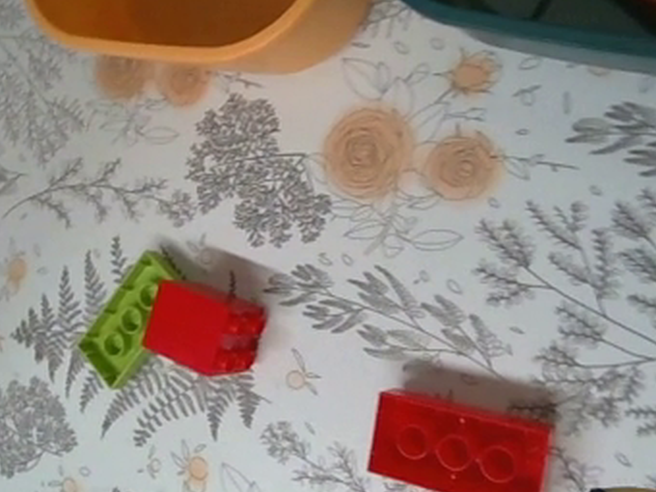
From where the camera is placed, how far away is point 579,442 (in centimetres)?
28.7

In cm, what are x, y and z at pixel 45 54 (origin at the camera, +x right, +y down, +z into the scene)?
(-16.0, -10.8, 41.2)

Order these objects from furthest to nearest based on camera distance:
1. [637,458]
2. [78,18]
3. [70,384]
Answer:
[70,384] > [78,18] > [637,458]

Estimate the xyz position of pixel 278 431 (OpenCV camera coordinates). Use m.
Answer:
(-0.022, 0.083, 0.336)

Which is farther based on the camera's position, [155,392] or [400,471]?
[155,392]

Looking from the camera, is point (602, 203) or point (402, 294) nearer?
point (602, 203)

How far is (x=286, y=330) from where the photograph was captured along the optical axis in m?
0.34

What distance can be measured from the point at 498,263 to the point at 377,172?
0.211ft

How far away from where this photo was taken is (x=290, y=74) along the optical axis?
13.72 inches

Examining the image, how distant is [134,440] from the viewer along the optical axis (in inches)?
14.43

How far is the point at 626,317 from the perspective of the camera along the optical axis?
28.5cm

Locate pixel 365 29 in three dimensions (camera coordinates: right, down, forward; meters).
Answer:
(0.016, -0.095, 0.335)

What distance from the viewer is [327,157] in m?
0.34

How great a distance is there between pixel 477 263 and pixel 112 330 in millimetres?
177

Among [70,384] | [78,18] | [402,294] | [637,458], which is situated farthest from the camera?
[70,384]

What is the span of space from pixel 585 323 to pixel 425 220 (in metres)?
0.07

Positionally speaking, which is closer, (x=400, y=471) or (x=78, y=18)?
(x=400, y=471)

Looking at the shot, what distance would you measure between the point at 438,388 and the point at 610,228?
0.09m

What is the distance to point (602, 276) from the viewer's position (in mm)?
289

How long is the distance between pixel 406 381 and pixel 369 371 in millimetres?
16

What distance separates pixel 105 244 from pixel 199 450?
0.382 ft

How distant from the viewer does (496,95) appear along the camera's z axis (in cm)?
30.9

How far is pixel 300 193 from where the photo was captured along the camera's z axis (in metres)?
0.34
